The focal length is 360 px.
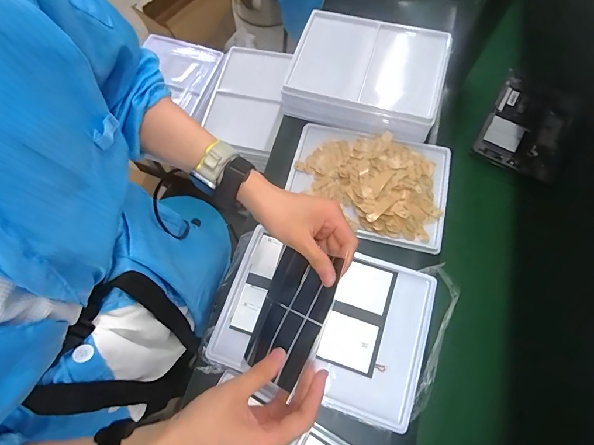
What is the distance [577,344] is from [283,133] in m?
0.698

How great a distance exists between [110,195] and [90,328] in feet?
0.490

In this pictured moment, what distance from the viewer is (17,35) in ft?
0.676

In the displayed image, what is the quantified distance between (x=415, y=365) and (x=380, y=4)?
0.982 metres

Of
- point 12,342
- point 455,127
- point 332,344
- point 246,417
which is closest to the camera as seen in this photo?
point 12,342

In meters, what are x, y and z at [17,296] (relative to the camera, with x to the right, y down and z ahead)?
(-0.187, 0.050, 0.234)

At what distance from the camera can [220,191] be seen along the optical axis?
0.396m

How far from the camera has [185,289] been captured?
0.504 metres

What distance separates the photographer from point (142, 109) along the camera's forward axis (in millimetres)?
377

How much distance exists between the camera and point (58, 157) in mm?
248

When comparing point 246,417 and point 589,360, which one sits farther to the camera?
point 589,360

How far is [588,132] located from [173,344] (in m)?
0.859

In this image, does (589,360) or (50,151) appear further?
(589,360)

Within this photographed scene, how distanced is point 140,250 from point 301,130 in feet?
1.639

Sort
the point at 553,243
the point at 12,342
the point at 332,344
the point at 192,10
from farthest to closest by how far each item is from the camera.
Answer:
the point at 192,10
the point at 553,243
the point at 332,344
the point at 12,342

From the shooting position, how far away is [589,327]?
0.609m

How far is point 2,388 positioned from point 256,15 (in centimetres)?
212.9

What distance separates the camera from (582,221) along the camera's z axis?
0.624m

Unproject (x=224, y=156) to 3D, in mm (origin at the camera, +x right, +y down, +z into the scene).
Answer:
(-79, -71, 386)

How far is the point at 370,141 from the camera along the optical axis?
777mm

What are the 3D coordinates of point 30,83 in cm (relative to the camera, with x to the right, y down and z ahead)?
(-16.8, -8.7, 22.0)

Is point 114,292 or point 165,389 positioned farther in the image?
point 165,389

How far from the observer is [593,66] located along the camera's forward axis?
122.3cm
